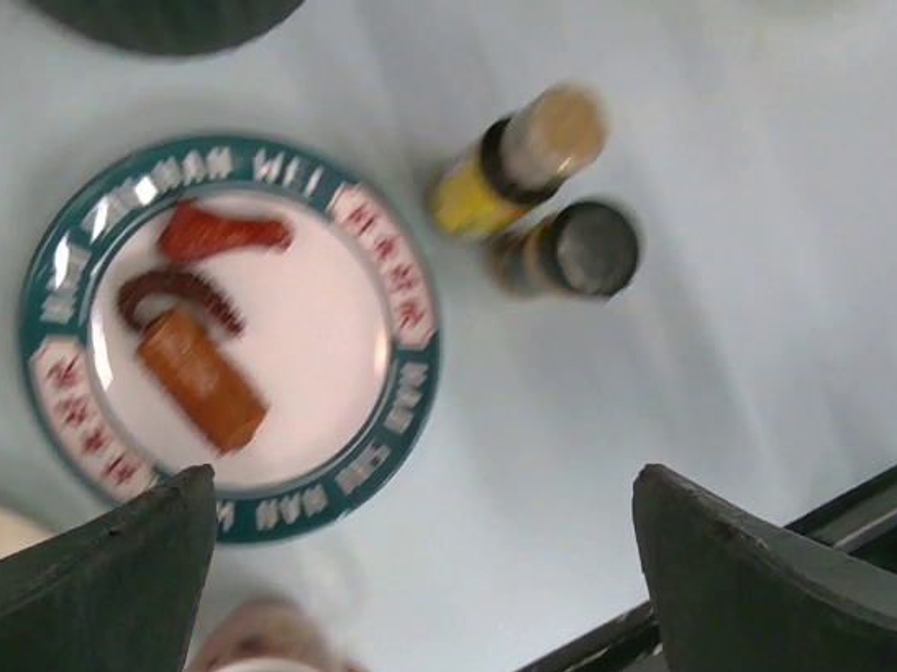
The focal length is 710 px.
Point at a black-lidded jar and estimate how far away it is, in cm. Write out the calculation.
Location: (573, 258)
Edge pixels: (563, 296), (567, 209)
Span in the image = √((567 − 563)² + (296 − 209)²) = 87 px
Real span ≈ 3.5 cm
Depth = focal length × real span ÷ span in the image = 710 × 3.5 ÷ 87 = 28.6 cm
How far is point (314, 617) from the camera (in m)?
0.387
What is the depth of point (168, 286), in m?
0.337
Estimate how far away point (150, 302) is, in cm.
34.3
